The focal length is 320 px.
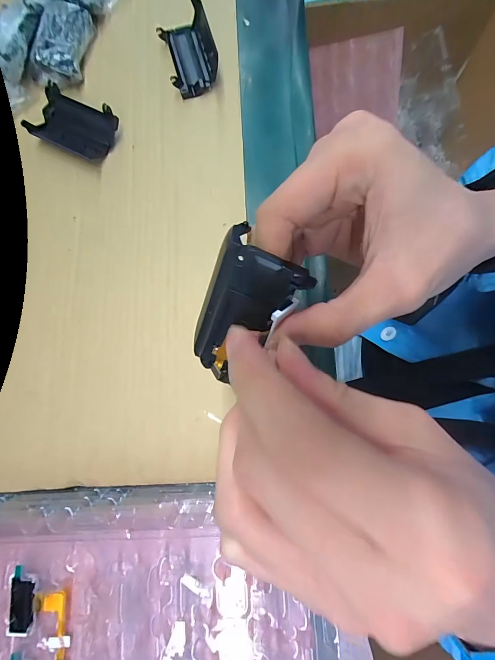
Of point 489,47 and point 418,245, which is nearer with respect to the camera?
point 418,245

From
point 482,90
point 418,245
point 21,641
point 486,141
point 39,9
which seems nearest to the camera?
point 418,245

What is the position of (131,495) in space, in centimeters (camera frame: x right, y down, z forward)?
(-8.1, 11.6, 22.3)

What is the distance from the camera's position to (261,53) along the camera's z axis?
0.309 metres

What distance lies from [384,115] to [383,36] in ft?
0.374

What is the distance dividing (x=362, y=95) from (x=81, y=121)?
0.492m

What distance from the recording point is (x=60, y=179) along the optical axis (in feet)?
0.932

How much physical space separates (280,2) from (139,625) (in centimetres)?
53.2

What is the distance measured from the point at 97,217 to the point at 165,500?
23.8cm

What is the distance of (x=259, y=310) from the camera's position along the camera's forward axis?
0.139m

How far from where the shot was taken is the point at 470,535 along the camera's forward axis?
0.079m

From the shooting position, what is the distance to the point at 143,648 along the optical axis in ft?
0.612

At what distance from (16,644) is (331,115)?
0.757 m

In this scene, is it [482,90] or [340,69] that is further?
[482,90]

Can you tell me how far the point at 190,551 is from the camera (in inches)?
7.73

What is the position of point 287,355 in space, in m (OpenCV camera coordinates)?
(0.015, 0.010, 0.123)

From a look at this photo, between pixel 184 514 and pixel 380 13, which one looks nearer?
pixel 184 514

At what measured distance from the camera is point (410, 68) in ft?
1.655

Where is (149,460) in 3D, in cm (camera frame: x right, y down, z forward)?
(-7.4, 9.8, 23.9)

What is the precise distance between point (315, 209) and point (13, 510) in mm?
254

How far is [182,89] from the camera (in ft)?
0.968

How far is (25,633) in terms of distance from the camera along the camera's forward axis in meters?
0.187

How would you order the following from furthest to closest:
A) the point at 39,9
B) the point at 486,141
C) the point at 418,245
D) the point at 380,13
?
the point at 486,141
the point at 380,13
the point at 39,9
the point at 418,245
